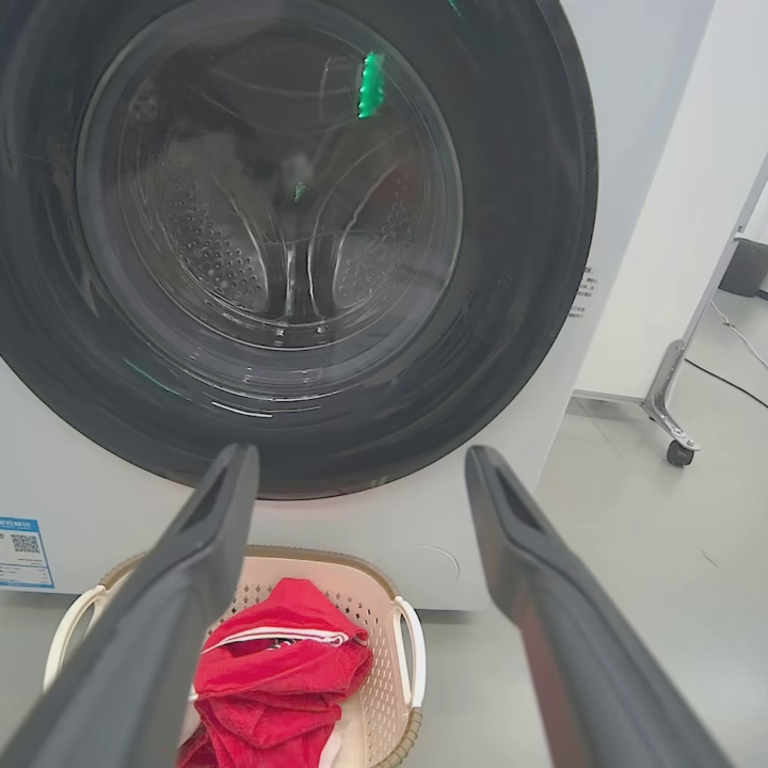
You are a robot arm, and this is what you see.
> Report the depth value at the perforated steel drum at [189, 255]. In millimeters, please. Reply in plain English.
Along the camera's viewing axis, the perforated steel drum at [189, 255] is 453mm out.
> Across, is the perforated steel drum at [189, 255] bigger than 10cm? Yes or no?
yes
